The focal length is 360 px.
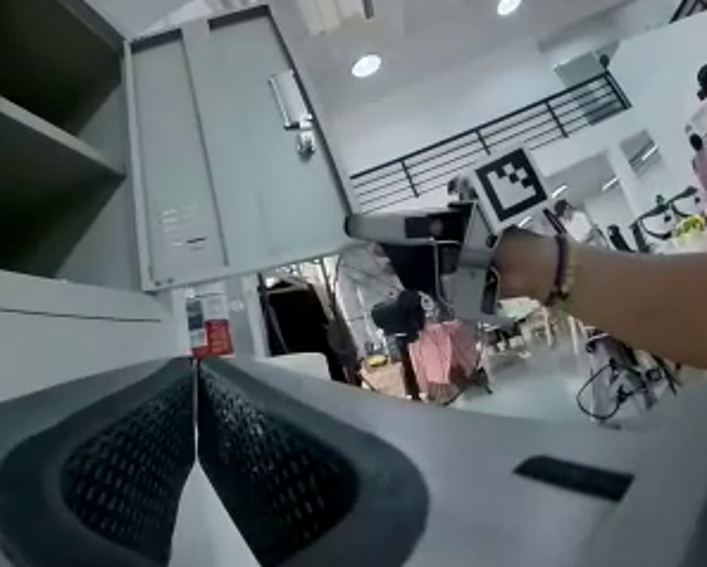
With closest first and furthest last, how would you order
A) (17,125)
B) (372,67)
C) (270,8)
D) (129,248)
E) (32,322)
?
(32,322)
(17,125)
(129,248)
(270,8)
(372,67)

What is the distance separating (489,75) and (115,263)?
285.84 inches

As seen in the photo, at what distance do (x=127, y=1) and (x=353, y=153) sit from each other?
559.6 centimetres

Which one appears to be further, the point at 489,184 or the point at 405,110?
the point at 405,110

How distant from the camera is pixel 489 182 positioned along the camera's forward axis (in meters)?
0.338

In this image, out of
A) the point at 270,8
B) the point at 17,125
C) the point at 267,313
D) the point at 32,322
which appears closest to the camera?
the point at 32,322

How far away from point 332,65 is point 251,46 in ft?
19.149

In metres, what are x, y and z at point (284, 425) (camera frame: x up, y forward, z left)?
(-0.033, 0.085, 0.014)

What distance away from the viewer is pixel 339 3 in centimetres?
423.9

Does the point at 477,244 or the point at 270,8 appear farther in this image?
the point at 270,8

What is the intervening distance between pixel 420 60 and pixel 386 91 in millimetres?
781

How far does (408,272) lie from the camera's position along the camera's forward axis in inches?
16.23

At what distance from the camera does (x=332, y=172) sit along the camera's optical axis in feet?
1.415

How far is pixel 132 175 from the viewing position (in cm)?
37.0

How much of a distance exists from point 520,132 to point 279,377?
6.833 meters

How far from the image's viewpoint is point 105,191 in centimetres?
41.6

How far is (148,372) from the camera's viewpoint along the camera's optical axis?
0.303 ft

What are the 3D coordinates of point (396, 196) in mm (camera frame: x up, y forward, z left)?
(1448, 6414, -773)

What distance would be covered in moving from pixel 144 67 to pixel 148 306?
0.372m

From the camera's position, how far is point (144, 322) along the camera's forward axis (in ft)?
1.116

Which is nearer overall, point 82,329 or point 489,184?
point 82,329

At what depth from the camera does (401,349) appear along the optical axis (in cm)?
160.9

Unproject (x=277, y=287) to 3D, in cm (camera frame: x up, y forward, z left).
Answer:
(-2.8, 209.9, 42.5)
